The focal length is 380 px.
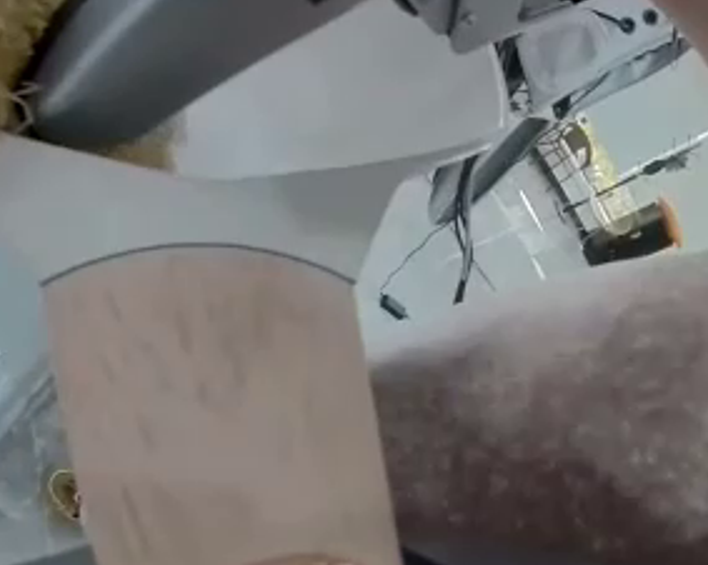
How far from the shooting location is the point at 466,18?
111mm

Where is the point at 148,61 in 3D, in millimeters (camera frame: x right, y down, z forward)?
(-33, -38, 54)

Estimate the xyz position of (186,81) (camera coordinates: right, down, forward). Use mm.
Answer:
(-30, -38, 62)

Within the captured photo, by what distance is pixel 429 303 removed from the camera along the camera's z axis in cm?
179.7

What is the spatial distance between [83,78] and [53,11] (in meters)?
0.018

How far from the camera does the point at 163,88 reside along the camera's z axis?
60 millimetres

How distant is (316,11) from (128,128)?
0.042m

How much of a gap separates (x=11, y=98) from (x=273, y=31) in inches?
1.94

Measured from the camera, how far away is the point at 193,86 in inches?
2.52

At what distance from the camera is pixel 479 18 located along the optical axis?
11.3 centimetres

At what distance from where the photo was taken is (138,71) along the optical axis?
5.4 centimetres

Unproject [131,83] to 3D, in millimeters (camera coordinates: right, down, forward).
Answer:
(-37, -36, 56)

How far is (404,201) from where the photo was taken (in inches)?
76.79

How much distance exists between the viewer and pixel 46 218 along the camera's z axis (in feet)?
0.177

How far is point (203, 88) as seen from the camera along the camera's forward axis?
0.217 ft

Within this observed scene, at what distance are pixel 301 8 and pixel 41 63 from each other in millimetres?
47
